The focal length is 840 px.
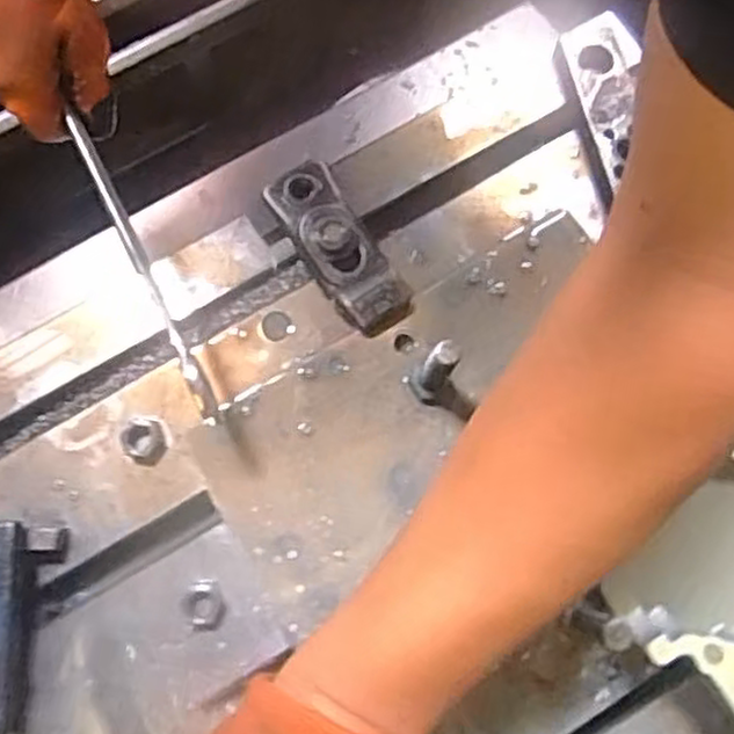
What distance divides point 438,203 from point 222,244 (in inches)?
6.16

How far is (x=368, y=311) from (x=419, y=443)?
8.8 cm

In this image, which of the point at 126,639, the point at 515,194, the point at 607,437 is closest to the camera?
the point at 607,437

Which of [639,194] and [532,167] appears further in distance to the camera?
[532,167]

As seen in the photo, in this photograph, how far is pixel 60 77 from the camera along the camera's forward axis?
439mm

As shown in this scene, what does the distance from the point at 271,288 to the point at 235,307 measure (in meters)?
0.028

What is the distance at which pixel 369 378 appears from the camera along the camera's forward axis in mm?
541

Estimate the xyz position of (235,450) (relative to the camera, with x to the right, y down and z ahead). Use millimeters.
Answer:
(-83, 49, 530)

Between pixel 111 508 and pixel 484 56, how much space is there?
470 millimetres

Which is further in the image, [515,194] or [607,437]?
[515,194]

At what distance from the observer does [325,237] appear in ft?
1.758

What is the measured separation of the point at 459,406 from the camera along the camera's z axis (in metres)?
0.537

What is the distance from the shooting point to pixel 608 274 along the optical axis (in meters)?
0.317

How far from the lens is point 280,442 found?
533mm

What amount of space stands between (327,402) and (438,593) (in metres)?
0.222

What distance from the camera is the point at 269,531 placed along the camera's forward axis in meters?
0.519

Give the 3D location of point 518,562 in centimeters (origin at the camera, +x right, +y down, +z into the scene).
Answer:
(5.4, 6.9, 32.2)

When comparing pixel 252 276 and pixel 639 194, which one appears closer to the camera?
pixel 639 194

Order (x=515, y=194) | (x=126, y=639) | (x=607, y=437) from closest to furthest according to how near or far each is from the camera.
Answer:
(x=607, y=437), (x=126, y=639), (x=515, y=194)

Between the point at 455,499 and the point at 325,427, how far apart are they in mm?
209

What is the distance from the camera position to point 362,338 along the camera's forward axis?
1.785ft

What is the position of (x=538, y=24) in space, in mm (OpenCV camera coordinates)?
(149, -302, 715)

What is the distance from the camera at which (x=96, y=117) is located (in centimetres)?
46.8
